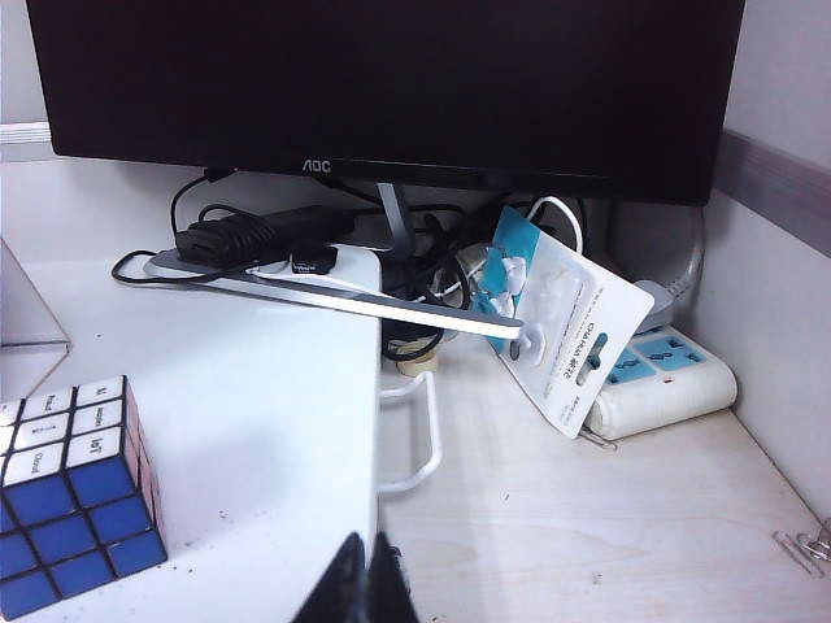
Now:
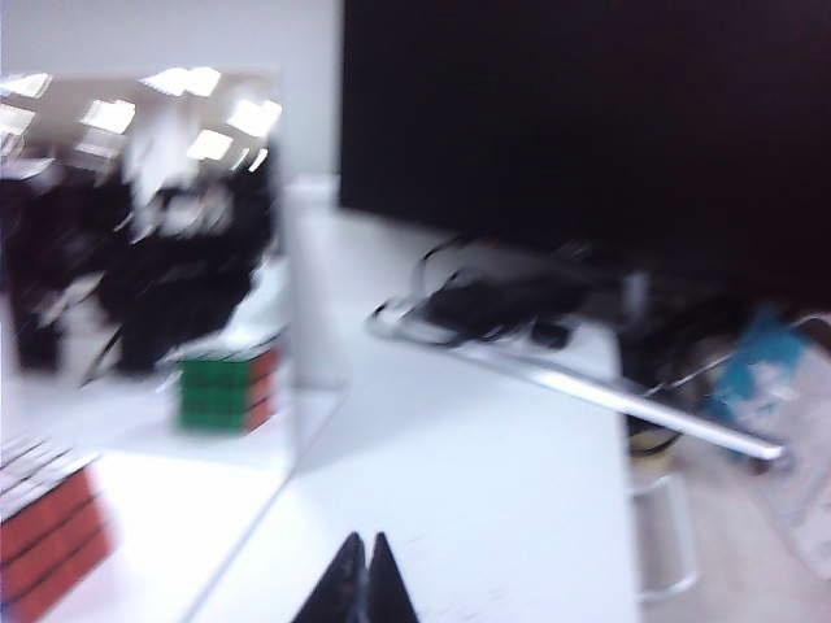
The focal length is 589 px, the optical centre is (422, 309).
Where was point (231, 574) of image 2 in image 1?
out of view
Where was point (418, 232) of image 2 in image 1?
[163, 171]
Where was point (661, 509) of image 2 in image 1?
[423, 405]
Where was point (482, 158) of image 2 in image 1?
[208, 68]
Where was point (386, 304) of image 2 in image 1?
[136, 252]
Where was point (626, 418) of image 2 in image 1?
[387, 324]
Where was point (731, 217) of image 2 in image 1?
[458, 107]
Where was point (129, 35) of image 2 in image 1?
out of view
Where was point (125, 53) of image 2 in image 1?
out of view
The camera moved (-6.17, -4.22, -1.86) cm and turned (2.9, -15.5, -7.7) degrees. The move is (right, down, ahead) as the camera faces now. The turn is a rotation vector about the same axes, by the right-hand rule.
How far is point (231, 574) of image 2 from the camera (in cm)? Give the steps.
Same point in image 1: out of view, so can't triangulate
Depth by eye: about 29.6 cm
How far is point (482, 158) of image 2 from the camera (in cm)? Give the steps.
Same point in image 1: (208, 68)
Lens distortion: small
Corrected for the turn = (208, 68) rotated by (-2.9, 15.5, 7.7) degrees = (407, 99)
Parallax in x = 407 - 482 = -75 px
Pixels from centre = 407 - 422 = -15 px
Depth = (focal length * move right - pixels from centre * move ahead) / parallax = (589 * (-6.17) - (-15) * (-1.86)) / (-75) = (-3634.13 - 27.9) / (-75) = -3662.03 / (-75) = 48.8 cm
